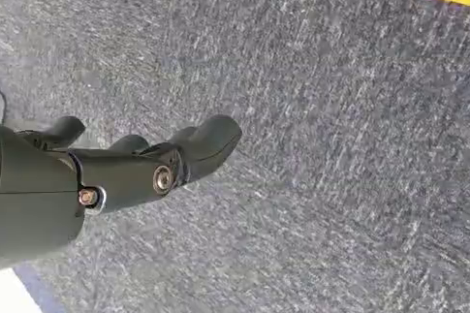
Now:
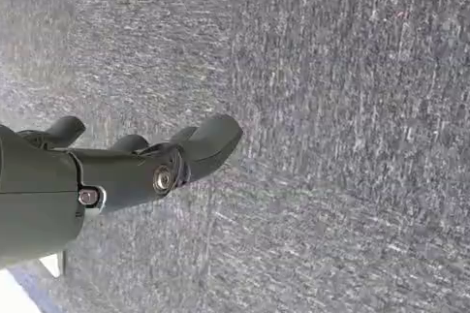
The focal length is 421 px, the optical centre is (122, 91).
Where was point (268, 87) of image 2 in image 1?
[192, 49]
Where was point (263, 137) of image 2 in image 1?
[180, 90]
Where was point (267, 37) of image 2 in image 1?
[199, 4]
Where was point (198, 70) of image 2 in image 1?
[137, 20]
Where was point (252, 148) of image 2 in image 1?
[170, 98]
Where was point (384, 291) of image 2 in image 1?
[244, 224]
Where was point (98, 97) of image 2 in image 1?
[46, 26]
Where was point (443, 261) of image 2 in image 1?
[288, 208]
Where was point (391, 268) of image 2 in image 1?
[253, 209]
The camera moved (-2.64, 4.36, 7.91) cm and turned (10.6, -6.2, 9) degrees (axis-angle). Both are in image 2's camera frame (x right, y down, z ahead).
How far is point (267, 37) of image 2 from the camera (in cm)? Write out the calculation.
Match in image 1: (199, 4)
Lens distortion: small
With the camera's turn undone = (199, 4) rotated by (-10.6, 6.2, -9) degrees = (236, 67)
Parallax in x = 236 - 267 = -31 px
Pixels from centre = 236 - 122 = 114 px
Depth = (focal length * move right - pixels from centre * move ahead) / parallax = (421 * (-2.64) - 114 * 7.91) / (-31) = (-1111.44 - 901.74) / (-31) = -2013.18 / (-31) = 64.9 cm
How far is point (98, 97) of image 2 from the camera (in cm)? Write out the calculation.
Match in image 1: (46, 26)
Lens distortion: small
With the camera's turn undone = (46, 26) rotated by (-10.6, 6.2, -9) degrees = (90, 113)
Parallax in y = 113 - 97 = 16 px
Pixels from centre = 113 - 91 = 22 px
Depth = (focal length * move down - pixels from centre * move ahead) / parallax = (421 * 4.36 - 22 * 7.91) / 16 = (1835.56 - 174.02) / 16 = 1661.54 / 16 = 103.8 cm
